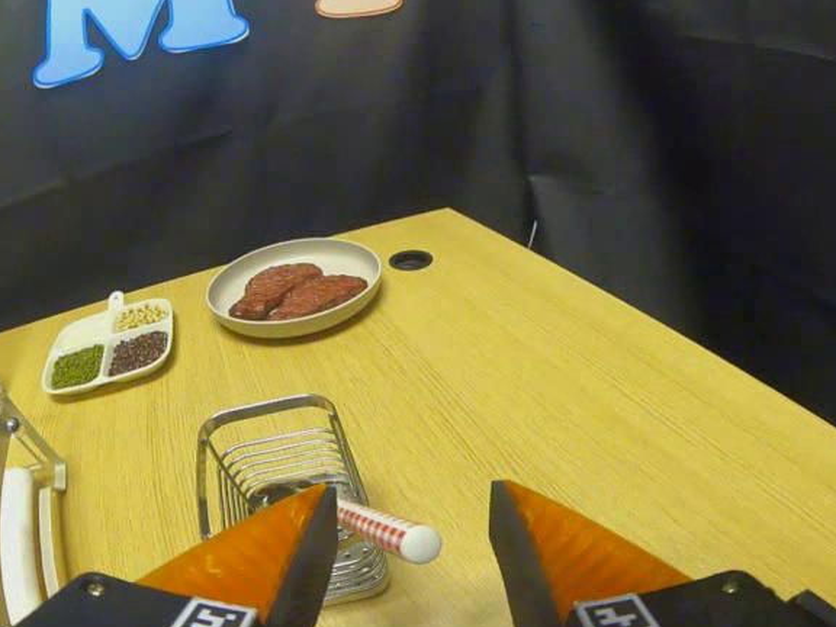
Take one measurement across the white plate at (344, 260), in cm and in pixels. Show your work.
Physical size ~ 20.2 cm
Edge pixels: (209, 305), (381, 271)
Size in the image = sqrt((381 - 209)**2 + (305 - 271)**2) = 175 px
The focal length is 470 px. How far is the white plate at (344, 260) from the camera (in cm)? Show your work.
Distance = focal length * physical size / size in the image = 470 * 20.2 / 175 = 54.3 cm
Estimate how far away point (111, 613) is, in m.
0.056
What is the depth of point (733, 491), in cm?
22.2
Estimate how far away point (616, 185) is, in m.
0.794
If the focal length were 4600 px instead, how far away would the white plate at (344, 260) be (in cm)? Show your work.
Distance = focal length * physical size / size in the image = 4600 * 20.2 / 175 = 531.0 cm
